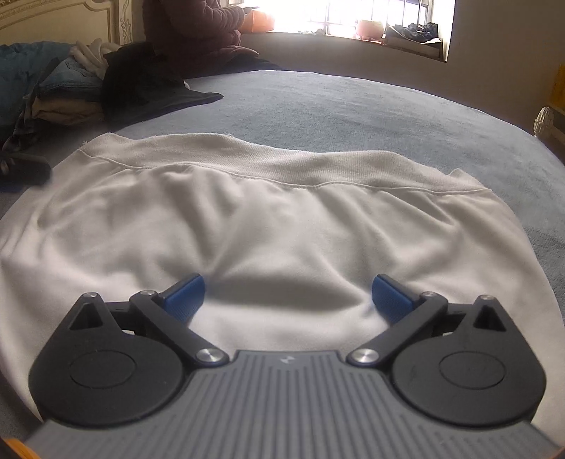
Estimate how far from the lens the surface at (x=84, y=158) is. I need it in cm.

Approximately 23.8 cm

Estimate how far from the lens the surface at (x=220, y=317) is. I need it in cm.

Approximately 11.8 cm

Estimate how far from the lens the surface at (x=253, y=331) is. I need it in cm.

Approximately 11.4 cm

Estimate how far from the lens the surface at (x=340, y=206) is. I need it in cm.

Approximately 19.5 cm

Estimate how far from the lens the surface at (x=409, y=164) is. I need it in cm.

Approximately 24.0 cm

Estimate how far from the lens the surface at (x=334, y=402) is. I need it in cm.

Approximately 4.3 cm

